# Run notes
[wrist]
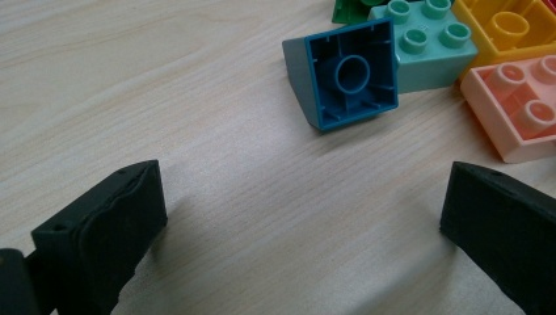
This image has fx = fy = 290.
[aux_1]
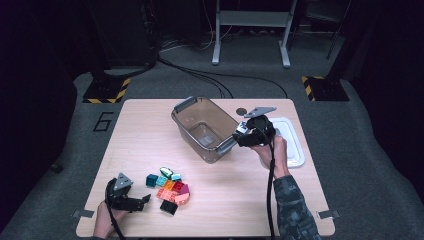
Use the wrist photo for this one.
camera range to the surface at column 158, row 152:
11 cm
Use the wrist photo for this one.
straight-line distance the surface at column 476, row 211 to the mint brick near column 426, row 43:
6 cm
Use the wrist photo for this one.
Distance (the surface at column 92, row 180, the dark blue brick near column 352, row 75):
10 cm
